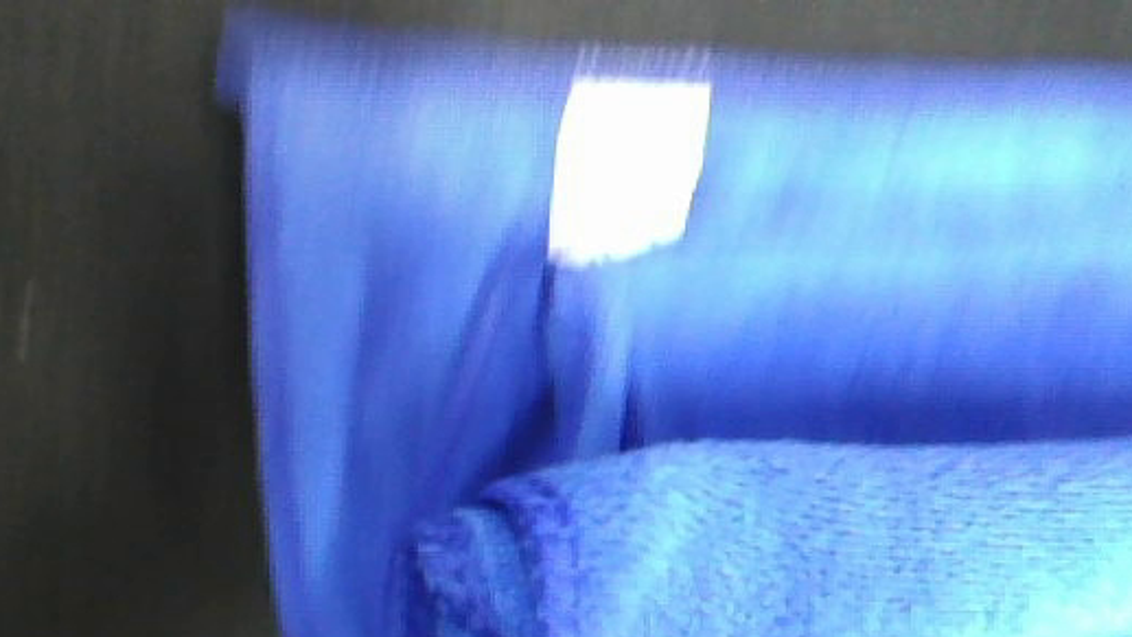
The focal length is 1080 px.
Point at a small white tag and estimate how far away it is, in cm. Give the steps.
Location: (629, 171)
Endpoints: (620, 258), (637, 79)
Apparent size = √((637 - 620)² + (258 - 79)²) = 180 px
True size ≈ 3.1 cm
Depth = focal length · true size / apparent size = 1080 · 3.1 / 180 = 18.6 cm
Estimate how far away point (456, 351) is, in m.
0.180
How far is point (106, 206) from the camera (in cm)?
16.4
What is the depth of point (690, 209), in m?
0.193
